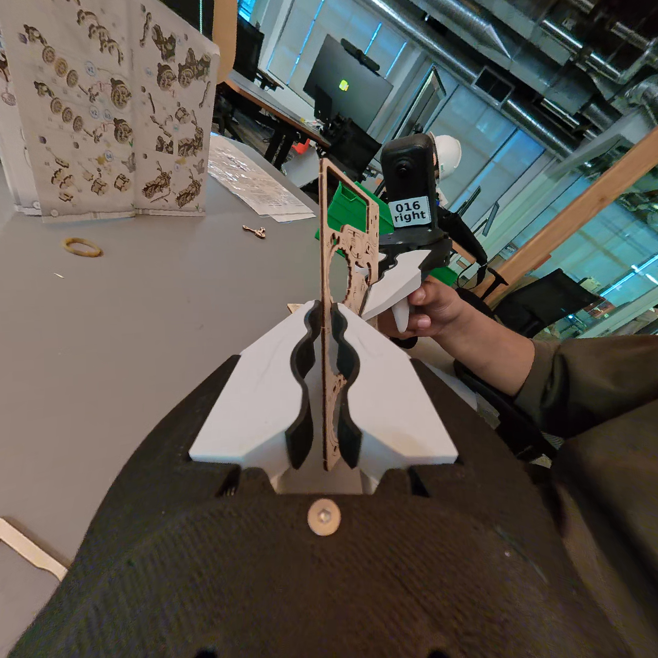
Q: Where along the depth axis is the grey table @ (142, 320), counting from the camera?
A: approx. 7.8 inches
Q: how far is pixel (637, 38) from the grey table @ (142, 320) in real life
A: approx. 184.8 inches
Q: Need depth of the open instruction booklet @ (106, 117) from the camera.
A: approx. 8.5 inches
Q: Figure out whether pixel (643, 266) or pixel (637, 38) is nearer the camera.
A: pixel (637, 38)
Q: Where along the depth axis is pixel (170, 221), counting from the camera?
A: approx. 11.8 inches
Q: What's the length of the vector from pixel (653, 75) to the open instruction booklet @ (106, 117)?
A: approx. 175.2 inches
